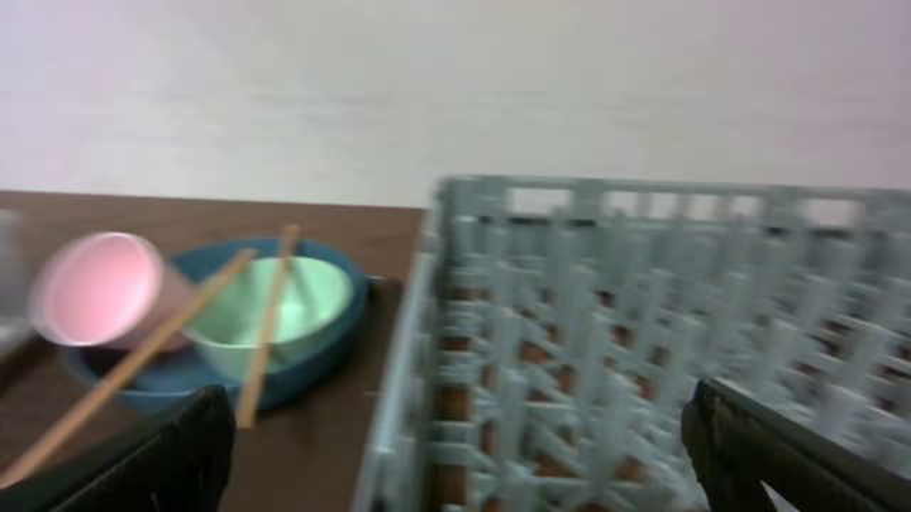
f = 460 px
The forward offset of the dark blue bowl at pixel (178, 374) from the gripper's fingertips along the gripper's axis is 8 inches.
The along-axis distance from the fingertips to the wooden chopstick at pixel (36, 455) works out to 3 inches.
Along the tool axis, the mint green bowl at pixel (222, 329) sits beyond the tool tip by 9 inches.
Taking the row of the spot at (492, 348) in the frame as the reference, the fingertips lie below it.
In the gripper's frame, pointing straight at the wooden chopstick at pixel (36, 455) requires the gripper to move down.
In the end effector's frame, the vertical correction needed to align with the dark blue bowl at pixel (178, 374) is 6 inches down.
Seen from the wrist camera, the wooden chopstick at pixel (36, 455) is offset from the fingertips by 8 inches to the left.
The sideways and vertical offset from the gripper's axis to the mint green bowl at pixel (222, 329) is 7 inches to the left and 5 inches down.
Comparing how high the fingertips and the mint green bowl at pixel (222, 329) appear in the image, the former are lower.
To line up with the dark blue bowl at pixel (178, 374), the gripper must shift left.
